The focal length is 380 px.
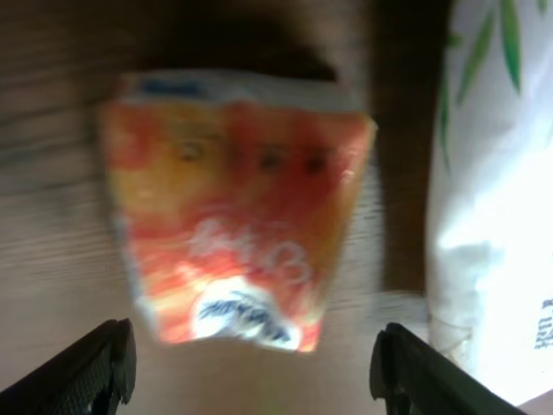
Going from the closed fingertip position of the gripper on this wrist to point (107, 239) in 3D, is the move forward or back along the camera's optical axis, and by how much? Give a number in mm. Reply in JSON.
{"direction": "forward", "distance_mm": 17}

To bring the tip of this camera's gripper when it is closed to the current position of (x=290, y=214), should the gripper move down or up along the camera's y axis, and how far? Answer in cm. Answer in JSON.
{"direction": "up", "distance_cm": 3.3}

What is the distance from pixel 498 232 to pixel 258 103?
7.6 cm

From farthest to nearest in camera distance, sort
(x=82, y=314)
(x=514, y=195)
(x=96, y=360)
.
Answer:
1. (x=82, y=314)
2. (x=514, y=195)
3. (x=96, y=360)

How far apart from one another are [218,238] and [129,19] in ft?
0.167

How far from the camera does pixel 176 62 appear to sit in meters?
0.082

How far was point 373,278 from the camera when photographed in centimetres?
13.1

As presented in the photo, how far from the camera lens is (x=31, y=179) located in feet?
0.319

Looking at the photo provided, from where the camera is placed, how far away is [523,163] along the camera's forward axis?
0.307ft

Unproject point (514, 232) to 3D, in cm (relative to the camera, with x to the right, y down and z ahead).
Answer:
(6.5, 0.7, 10.7)

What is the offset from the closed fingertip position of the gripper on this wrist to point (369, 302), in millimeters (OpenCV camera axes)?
(41, 0, 45)

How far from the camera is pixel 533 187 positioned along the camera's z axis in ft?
0.323

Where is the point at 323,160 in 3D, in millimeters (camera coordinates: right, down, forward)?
(10, -10, 79)

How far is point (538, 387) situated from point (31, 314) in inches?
7.52

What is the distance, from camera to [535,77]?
0.273 ft

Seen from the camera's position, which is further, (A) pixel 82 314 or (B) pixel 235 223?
(A) pixel 82 314

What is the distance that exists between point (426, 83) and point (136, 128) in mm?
67

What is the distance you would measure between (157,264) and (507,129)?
0.288 ft

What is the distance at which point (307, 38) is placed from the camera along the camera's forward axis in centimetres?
8.2

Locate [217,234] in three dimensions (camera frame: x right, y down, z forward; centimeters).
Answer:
(-1.4, 0.6, 8.5)

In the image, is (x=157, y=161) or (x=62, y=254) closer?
(x=157, y=161)

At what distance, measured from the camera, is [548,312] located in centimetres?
13.4

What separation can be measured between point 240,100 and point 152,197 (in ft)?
0.092

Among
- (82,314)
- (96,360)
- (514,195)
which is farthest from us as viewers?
(82,314)

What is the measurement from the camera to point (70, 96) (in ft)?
0.278

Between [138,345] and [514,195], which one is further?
[138,345]

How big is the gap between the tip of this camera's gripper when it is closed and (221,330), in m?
0.010
